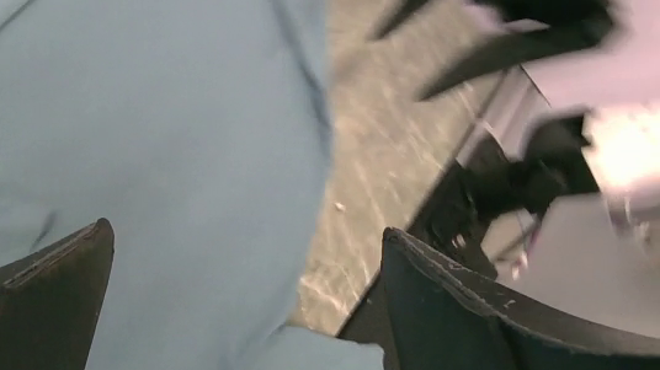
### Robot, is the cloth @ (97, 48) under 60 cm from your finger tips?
yes

